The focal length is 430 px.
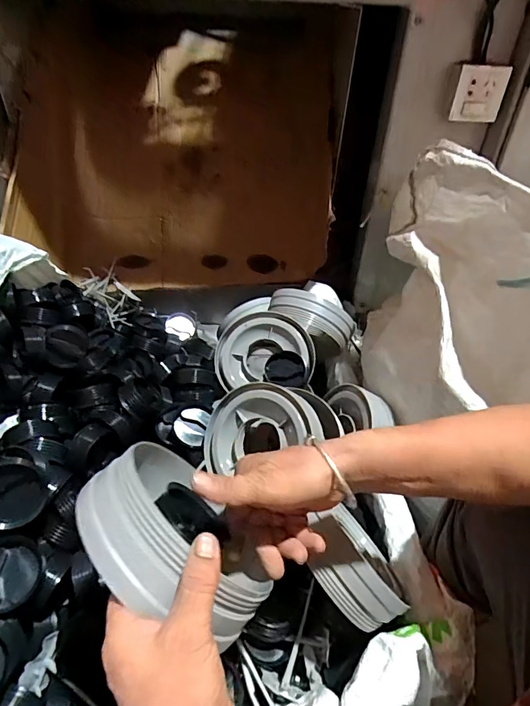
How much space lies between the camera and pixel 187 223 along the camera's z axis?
1111 mm

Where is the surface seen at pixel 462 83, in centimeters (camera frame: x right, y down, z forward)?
(35.2, -47.9, 77.2)

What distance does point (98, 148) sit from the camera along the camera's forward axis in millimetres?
1100

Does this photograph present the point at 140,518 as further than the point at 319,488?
No

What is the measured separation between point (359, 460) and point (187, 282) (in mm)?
818

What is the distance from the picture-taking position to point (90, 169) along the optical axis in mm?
1086

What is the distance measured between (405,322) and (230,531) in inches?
16.32

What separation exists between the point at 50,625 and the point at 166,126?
118.8 cm

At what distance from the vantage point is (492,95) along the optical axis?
0.779m

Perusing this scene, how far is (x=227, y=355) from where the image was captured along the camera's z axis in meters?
0.727

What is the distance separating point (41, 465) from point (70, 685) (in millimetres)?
234

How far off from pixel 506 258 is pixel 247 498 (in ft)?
1.444

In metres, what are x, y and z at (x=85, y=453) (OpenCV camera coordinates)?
(-0.231, 0.130, 0.559)

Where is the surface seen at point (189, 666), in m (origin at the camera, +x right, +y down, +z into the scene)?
(-0.039, 0.162, 0.223)

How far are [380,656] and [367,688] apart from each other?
0.109ft

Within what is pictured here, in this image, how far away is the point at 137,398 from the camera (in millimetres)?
616

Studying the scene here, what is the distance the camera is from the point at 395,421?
62.1cm

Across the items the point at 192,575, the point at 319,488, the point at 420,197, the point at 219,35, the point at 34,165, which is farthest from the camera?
the point at 219,35

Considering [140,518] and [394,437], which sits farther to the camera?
[394,437]

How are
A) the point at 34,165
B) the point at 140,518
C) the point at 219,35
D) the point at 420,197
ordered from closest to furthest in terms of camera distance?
the point at 140,518 < the point at 420,197 < the point at 34,165 < the point at 219,35

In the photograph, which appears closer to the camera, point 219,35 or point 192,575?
point 192,575

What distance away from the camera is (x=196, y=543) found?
0.879 feet

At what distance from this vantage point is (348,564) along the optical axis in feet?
1.380
